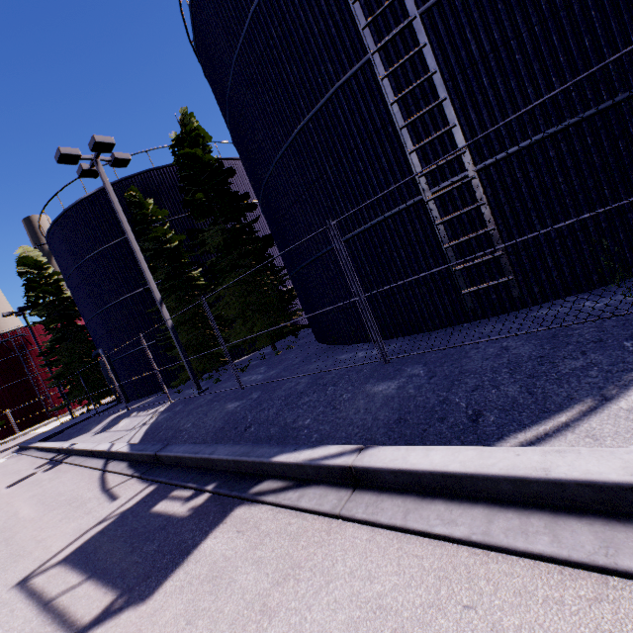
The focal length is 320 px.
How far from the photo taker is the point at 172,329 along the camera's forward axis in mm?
12562

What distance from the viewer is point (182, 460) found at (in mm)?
5719

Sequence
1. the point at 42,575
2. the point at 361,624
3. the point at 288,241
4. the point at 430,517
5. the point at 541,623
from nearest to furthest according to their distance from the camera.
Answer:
the point at 541,623, the point at 361,624, the point at 430,517, the point at 42,575, the point at 288,241

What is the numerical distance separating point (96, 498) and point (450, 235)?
884 centimetres

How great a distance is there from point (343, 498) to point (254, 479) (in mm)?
1587

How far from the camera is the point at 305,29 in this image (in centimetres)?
726

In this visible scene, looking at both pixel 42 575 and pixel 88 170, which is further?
pixel 88 170

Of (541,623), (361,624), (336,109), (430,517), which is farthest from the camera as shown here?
(336,109)

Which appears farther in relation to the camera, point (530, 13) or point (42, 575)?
point (530, 13)

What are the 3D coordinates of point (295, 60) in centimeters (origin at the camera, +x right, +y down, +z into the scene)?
(-52, -622, 770)

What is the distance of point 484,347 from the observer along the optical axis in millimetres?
5285

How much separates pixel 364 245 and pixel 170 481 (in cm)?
650

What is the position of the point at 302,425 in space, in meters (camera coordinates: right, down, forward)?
(-0.27, 2.03, 5.89)

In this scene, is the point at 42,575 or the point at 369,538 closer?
the point at 369,538

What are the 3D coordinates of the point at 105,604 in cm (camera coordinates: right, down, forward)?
(-207, 283, 311)

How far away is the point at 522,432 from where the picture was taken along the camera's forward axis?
10.9 feet

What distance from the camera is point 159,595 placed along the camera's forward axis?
2930mm

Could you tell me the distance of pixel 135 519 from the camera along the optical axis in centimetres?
459

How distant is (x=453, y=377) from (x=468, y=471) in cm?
242

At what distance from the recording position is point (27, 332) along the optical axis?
4003cm

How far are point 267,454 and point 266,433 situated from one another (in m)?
2.05

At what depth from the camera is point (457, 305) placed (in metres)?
7.09

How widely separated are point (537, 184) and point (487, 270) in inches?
68.4
